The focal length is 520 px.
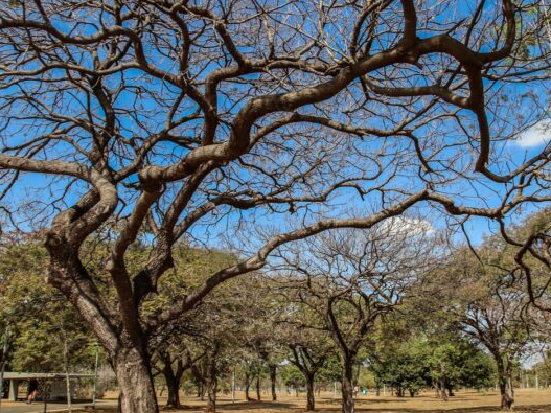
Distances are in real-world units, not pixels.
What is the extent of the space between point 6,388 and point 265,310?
172 ft

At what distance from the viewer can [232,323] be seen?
13793 mm

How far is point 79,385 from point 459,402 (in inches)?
1414

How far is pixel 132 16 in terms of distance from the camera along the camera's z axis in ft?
17.8

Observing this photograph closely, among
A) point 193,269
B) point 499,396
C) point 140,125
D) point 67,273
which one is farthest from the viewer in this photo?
point 499,396

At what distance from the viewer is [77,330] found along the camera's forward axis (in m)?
18.3

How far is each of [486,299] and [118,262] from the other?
2262cm

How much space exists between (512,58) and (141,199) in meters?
3.71

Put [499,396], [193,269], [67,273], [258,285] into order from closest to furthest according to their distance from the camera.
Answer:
[67,273], [258,285], [193,269], [499,396]

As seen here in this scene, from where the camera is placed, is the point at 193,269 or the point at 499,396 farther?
the point at 499,396

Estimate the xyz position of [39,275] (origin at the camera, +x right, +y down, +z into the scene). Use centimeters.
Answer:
(-688, 203, 1600)

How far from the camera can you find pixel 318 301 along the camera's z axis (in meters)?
13.8

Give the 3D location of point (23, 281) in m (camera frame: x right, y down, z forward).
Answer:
(-7.24, 2.18, 15.84)

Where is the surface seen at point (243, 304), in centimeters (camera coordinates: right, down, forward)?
(-87, 273, 1453)

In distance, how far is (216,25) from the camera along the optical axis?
14.8 ft

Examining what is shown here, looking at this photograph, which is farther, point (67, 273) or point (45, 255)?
point (45, 255)

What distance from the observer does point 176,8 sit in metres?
4.36

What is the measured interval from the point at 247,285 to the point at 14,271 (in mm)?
9591

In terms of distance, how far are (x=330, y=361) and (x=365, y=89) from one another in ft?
127

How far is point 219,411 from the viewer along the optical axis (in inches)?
1186

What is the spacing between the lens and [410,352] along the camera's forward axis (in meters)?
44.4

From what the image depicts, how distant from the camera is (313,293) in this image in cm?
1236

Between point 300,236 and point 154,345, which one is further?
point 154,345
